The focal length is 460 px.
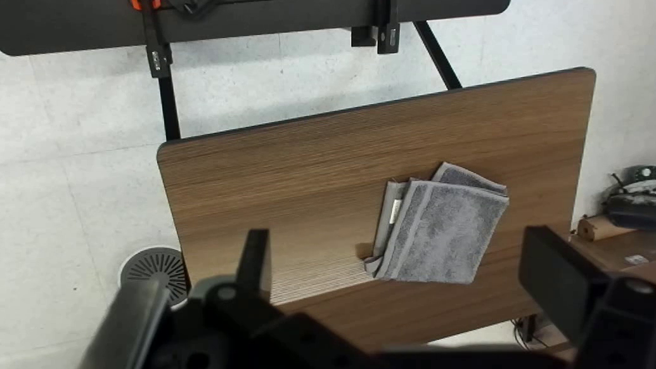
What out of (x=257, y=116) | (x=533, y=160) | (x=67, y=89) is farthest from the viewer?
(x=257, y=116)

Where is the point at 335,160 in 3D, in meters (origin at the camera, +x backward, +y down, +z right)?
(-0.659, -0.034, 0.011)

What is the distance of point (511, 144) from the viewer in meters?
0.728

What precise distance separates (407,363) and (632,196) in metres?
1.923

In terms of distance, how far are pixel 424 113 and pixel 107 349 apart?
618mm

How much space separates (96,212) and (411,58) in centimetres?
99.4

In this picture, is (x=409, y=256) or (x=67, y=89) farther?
(x=67, y=89)

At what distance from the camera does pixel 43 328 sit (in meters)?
1.367

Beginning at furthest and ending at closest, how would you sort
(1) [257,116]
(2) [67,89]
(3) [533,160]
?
(1) [257,116]
(2) [67,89]
(3) [533,160]

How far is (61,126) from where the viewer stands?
1164mm

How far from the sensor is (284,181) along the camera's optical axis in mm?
651

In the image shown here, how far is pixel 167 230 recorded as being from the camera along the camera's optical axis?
4.429 feet

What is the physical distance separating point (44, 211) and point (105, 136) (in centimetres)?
27.1

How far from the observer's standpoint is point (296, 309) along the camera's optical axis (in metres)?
0.760

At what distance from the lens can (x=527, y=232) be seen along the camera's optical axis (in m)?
0.160

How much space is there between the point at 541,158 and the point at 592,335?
0.729 m

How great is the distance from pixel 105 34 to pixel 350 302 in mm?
538

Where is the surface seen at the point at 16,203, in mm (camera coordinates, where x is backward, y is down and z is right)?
(-1207, 51, -816)

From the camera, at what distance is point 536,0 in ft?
4.460

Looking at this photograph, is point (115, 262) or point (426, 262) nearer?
point (426, 262)

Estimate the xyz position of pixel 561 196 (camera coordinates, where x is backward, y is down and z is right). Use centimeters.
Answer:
(-80.5, 2.0, 40.1)

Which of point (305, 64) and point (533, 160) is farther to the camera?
point (305, 64)

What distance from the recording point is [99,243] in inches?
51.42
